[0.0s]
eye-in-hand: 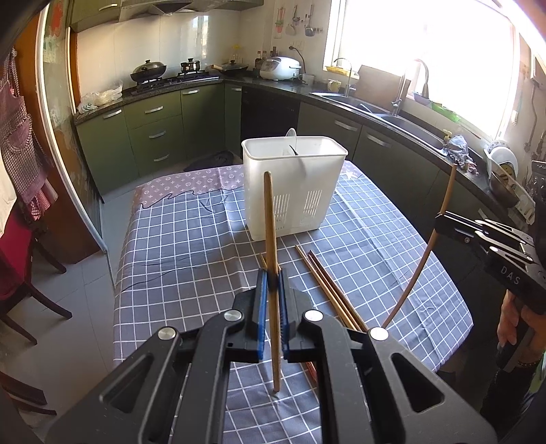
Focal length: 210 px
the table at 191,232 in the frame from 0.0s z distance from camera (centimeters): 35.6
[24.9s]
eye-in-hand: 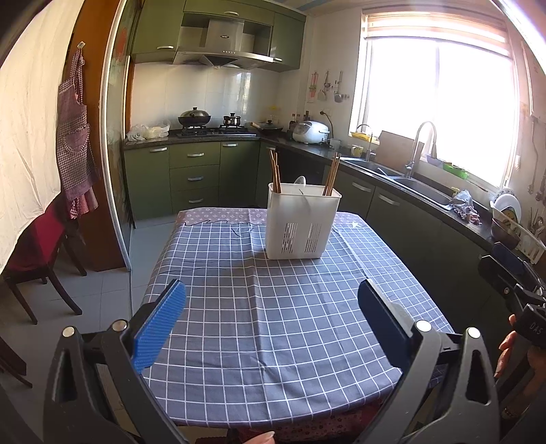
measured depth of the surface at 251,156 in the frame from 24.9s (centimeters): 196.2
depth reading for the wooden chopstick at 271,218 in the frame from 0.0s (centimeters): 13.2
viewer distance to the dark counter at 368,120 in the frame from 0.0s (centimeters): 77.9
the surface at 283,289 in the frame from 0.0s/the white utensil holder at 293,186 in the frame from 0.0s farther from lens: white utensil holder at 293,186 in the frame from 0.0s
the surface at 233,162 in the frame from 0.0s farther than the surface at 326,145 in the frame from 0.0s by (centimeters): 159.4
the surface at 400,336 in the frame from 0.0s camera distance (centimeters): 23.8
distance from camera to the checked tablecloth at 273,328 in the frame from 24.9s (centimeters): 30.7
